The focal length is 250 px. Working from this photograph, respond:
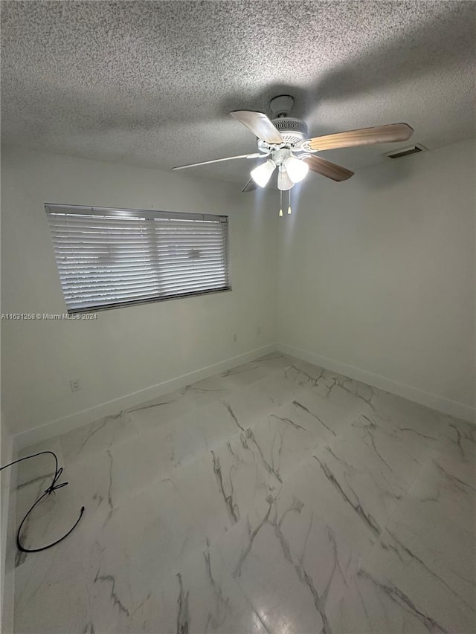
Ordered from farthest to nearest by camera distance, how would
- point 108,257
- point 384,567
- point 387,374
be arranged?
point 387,374, point 108,257, point 384,567

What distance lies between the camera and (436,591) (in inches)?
46.0

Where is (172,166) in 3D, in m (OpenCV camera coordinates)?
(-0.58, -1.32, 2.23)

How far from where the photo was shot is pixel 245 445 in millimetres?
2037

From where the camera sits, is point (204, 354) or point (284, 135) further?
point (204, 354)

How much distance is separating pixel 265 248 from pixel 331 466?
2450mm

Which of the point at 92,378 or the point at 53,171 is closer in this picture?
the point at 53,171

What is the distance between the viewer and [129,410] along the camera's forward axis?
8.19 ft

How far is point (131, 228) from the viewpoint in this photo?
231cm

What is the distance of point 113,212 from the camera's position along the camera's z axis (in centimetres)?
220

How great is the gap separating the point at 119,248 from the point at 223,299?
124 cm

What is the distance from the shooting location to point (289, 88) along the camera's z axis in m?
1.21

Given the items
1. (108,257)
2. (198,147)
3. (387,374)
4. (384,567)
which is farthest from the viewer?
(387,374)

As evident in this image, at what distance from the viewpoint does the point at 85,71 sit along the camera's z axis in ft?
3.41

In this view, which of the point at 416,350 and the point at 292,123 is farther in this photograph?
the point at 416,350

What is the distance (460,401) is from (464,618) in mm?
1595

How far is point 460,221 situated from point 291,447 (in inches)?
87.5

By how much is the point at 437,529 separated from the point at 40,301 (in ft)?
9.82

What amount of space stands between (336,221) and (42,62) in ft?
8.32

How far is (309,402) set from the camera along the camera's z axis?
2529 mm

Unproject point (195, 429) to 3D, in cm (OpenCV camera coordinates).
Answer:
(-37, 98, 223)

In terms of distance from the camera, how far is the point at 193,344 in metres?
2.91

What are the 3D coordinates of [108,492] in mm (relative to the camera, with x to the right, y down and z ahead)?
(-859, 1161, 1687)
